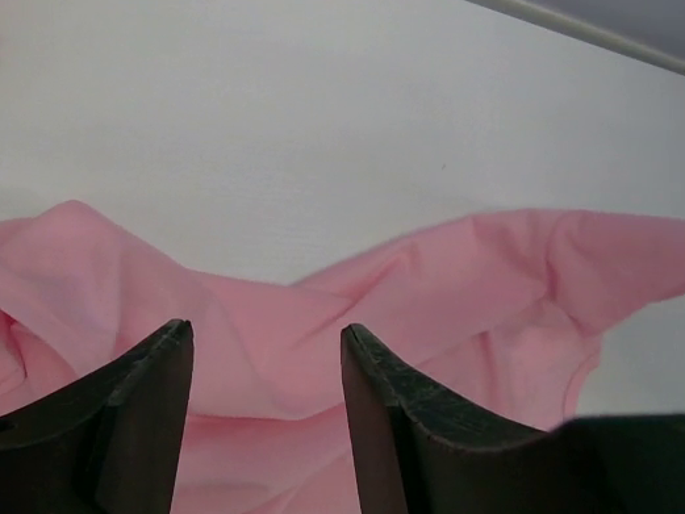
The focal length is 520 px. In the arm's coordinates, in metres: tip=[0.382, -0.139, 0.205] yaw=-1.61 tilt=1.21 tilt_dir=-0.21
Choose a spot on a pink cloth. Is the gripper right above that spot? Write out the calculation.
Pink cloth: pixel (498, 305)
Going straight down, the gripper lands at: (154, 380)
Gap right in the picture ≈ 0.290 m
Gap up in the picture ≈ 0.070 m
Picture right, in the arm's axes = (cos(yaw), sin(yaw)) = (cos(-1.61), sin(-1.61)) = (-0.039, -0.999)
Picture up, in the arm's axes = (-sin(yaw), cos(yaw)) = (0.999, -0.039)
Move = gap right × picture right + gap up × picture up = 0.290 × (-0.039, -0.999) + 0.070 × (0.999, -0.039) = (0.059, -0.292) m
New position = tip + move = (0.382, -0.139) + (0.059, -0.292) = (0.441, -0.431) m
Length of the move = √(0.059² + (-0.292)²) = 0.298 m
Lined up (within 0.02 m)? 0.298 ≥ 0.02, so no
